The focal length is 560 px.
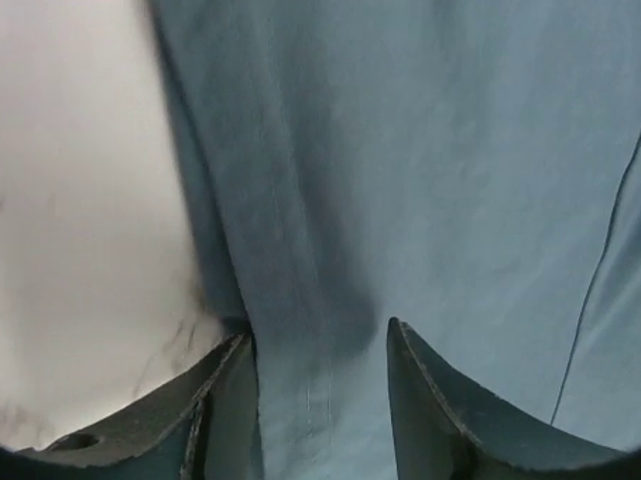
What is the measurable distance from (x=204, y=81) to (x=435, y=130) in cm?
7.1

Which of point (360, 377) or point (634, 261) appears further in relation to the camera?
point (634, 261)

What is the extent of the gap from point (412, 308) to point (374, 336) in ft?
0.054

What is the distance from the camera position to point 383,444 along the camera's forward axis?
0.183 metres

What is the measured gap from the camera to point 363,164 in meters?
0.153

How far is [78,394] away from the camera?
0.131 meters

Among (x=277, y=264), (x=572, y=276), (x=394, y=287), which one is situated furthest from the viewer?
(x=572, y=276)

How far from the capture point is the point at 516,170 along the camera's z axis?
0.606ft

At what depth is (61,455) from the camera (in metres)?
0.063

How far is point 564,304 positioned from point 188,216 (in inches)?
6.19

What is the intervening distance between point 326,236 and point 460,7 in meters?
0.074

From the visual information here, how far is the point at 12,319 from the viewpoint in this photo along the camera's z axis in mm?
120

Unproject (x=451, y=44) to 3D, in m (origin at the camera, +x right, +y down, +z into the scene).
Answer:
(0.037, -0.055, 0.159)

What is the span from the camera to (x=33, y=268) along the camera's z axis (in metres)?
0.120

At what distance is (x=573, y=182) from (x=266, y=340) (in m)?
0.128

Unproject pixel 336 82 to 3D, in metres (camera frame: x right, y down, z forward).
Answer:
(0.004, -0.040, 0.143)

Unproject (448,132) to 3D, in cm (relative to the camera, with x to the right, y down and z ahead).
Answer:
(3.8, -3.2, 16.6)

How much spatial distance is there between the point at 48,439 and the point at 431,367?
92 millimetres

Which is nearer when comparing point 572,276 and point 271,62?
point 271,62

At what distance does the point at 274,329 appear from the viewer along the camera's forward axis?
0.494 feet

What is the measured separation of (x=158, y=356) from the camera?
139 millimetres

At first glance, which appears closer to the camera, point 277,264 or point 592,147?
point 277,264

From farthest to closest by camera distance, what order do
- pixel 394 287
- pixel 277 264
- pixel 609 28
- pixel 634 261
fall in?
pixel 634 261 → pixel 609 28 → pixel 394 287 → pixel 277 264
